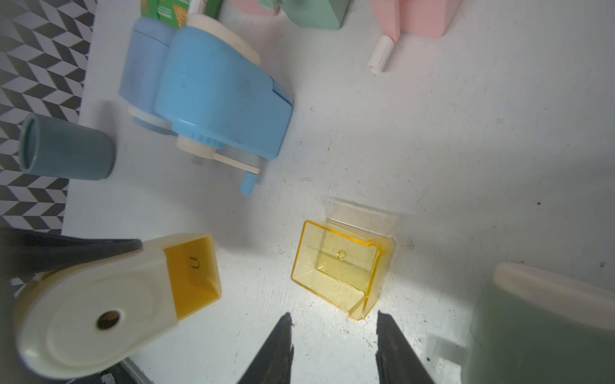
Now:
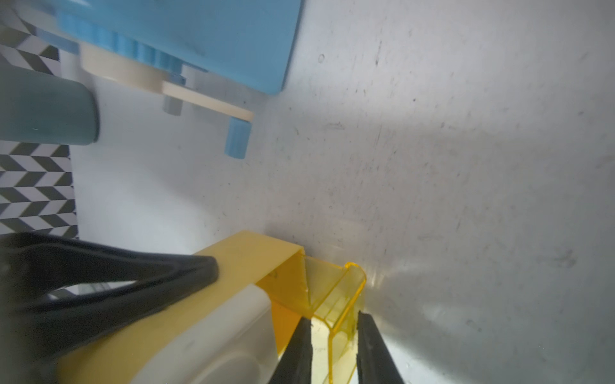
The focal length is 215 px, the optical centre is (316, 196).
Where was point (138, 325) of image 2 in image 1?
moved
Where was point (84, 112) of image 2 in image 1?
[106, 155]
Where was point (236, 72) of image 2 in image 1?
[252, 147]
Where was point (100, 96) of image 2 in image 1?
[120, 143]
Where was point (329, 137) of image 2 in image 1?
[303, 185]
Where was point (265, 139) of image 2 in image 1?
[263, 183]
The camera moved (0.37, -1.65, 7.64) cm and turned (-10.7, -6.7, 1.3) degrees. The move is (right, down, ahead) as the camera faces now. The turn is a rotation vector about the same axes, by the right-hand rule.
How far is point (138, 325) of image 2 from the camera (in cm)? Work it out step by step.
In image 1: it moved, so can't triangulate
Estimated depth ≈ 7.3 cm
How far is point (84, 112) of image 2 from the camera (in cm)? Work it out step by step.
In image 1: (106, 155)
Lens distortion: small
Corrected for the turn = (106, 155) rotated by (10.7, 6.7, -1.3) degrees = (140, 122)
Shift in x = 140 − 84 = 56 px
Pixels from centre = 140 − 316 = -176 px
Depth = (focal length × move right − pixels from centre × move ahead) ÷ shift = (215 × 0.37 − (-176) × 7.64) ÷ 56 = (79.55 − (-1344.64)) ÷ 56 = 1424.19 ÷ 56 = 25.4 cm
